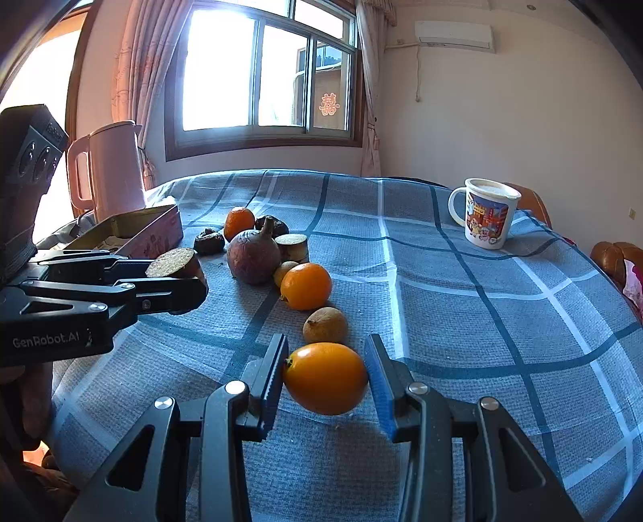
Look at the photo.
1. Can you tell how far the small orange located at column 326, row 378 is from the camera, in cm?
About 9.5 centimetres.
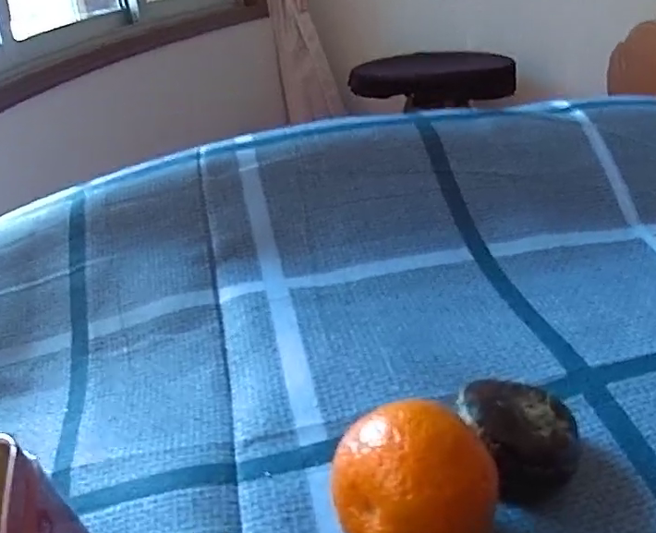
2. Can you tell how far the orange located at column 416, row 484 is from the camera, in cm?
About 12.5 centimetres.
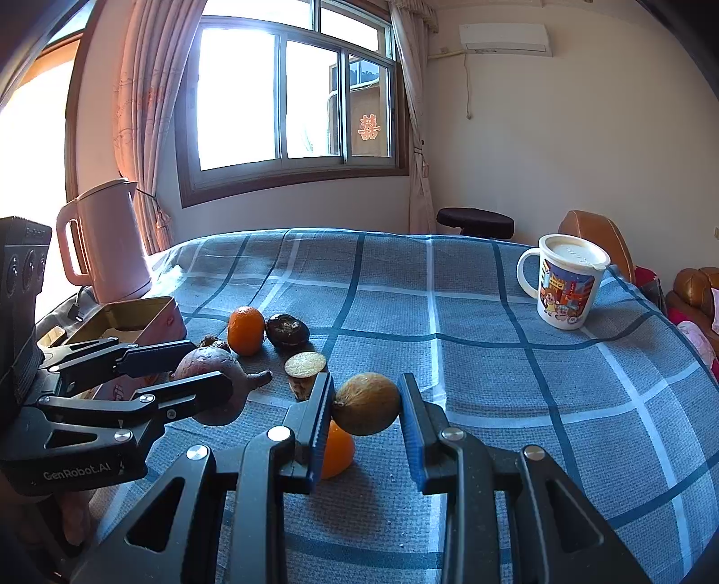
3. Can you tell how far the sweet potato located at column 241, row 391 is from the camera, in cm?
About 14.1 centimetres.
